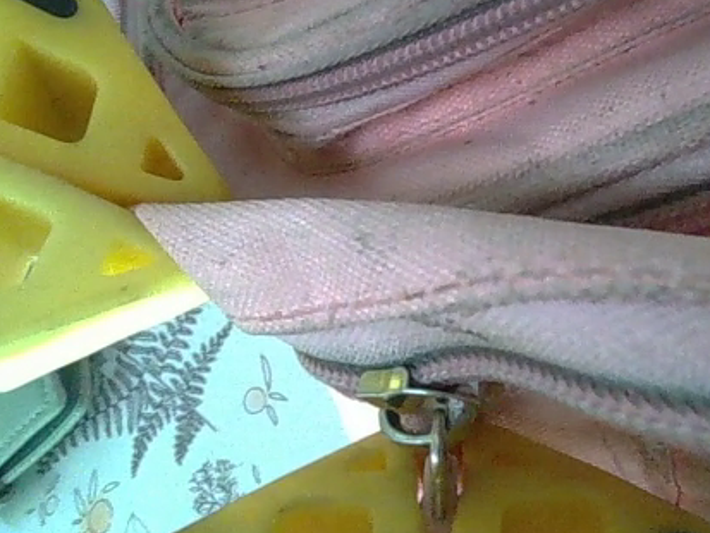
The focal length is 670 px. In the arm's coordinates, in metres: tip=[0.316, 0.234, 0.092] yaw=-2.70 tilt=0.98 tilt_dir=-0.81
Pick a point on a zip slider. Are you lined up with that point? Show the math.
Zip slider: at (432, 418)
Spot straight below the gripper: (575, 494)
Gap right in the picture ≈ 0.006 m (measured parallel to the ground, though from here the point appears left of the landing spot)
Gap up in the picture ≈ 0.004 m
Picture right, in the arm's axes = (cos(yaw), sin(yaw)) = (cos(-2.70), sin(-2.70)) = (-0.904, -0.427)
Picture up, in the arm's axes = (-sin(yaw), cos(yaw)) = (0.427, -0.904)
Move = gap right × picture right + gap up × picture up = 0.006 × (-0.904, -0.427) + 0.004 × (0.427, -0.904) = (-0.004, -0.006) m
New position = tip + move = (0.316, 0.234) + (-0.004, -0.006) = (0.312, 0.228) m
Length of the move = √((-0.004)² + (-0.006)²) = 0.007 m
Lined up (within 0.02 m)? 0.007 < 0.02, so yes
